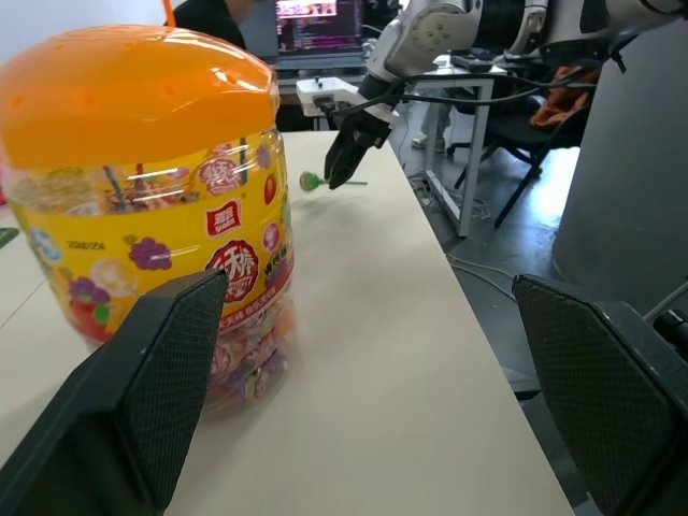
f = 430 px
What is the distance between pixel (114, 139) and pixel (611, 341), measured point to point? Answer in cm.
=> About 16.5 cm.
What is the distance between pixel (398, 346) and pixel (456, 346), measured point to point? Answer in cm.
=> About 4.5 cm.
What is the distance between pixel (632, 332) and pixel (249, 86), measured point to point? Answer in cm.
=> About 16.9 cm.
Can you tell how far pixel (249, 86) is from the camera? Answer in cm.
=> About 18.3 cm.
